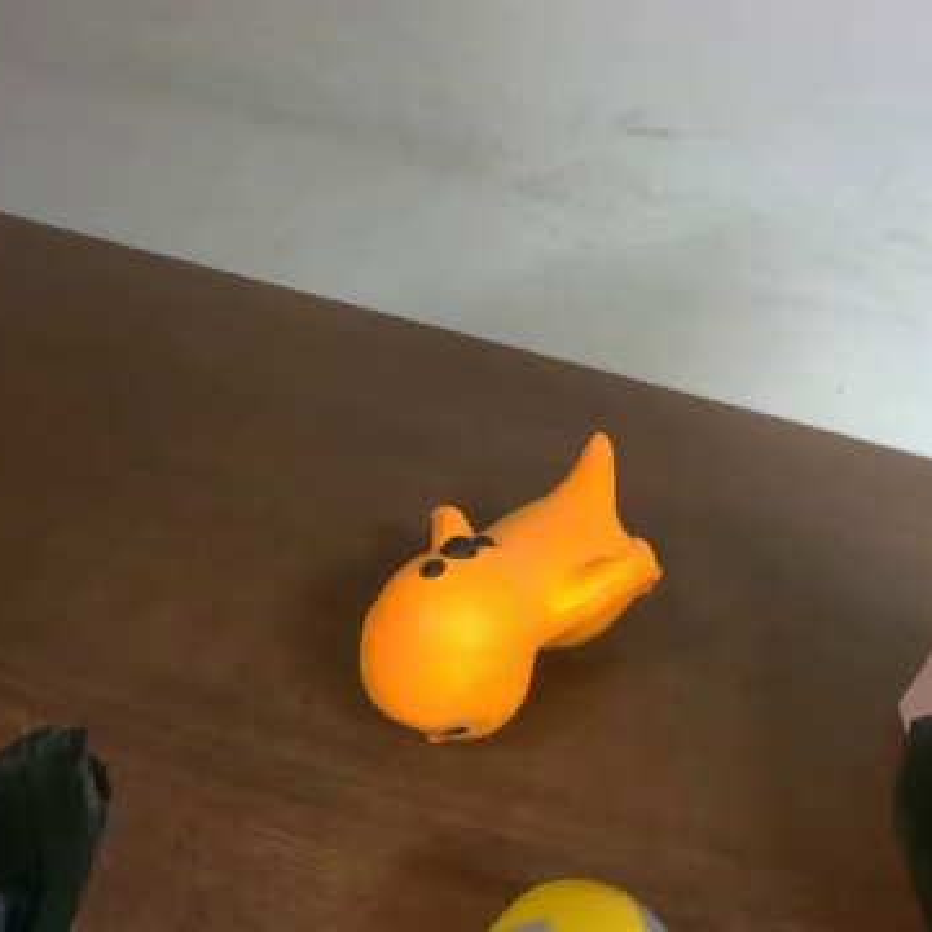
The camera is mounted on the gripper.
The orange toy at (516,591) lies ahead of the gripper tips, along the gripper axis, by 177 millimeters.
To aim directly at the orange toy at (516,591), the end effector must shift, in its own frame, down.
